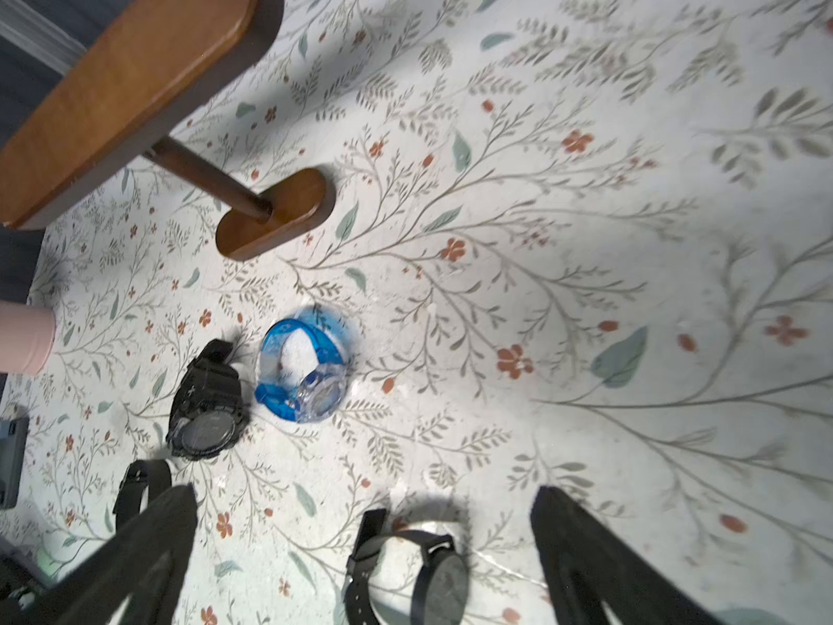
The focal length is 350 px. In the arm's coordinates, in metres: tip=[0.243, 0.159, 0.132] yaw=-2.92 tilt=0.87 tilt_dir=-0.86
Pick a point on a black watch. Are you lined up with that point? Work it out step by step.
Black watch: pixel (441, 584)
Going straight down, the gripper lands at: (475, 458)
Gap right in the picture ~ -0.014 m
Gap up in the picture ~ -0.052 m
Picture right, in the arm's axes = (cos(yaw), sin(yaw)) = (cos(-2.92), sin(-2.92)) = (-0.976, -0.220)
Picture up, in the arm's axes = (-sin(yaw), cos(yaw)) = (0.220, -0.976)
Move = gap right * picture right + gap up * picture up = -0.014 * (-0.976, -0.220) + (-0.052) * (0.220, -0.976) = (0.002, 0.054) m
New position = tip + move = (0.243, 0.159) + (0.002, 0.054) = (0.245, 0.213) m
Length of the move = sqrt(0.002**2 + 0.054**2) = 0.054 m
Lined up (within 0.02 m)? 0.054 >= 0.02, so no
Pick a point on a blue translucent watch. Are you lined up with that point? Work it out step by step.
Blue translucent watch: pixel (302, 404)
Going straight down, the gripper lands at: (475, 458)
Gap right in the picture ~ -0.098 m
Gap up in the picture ~ 0.026 m
Picture right, in the arm's axes = (cos(yaw), sin(yaw)) = (cos(-2.92), sin(-2.92)) = (-0.976, -0.220)
Picture up, in the arm's axes = (-sin(yaw), cos(yaw)) = (0.220, -0.976)
Move = gap right * picture right + gap up * picture up = -0.098 * (-0.976, -0.220) + 0.026 * (0.220, -0.976) = (0.101, -0.004) m
New position = tip + move = (0.243, 0.159) + (0.101, -0.004) = (0.344, 0.155) m
Length of the move = sqrt(0.101**2 + (-0.004)**2) = 0.101 m
Lined up (within 0.02 m)? 0.101 >= 0.02, so no
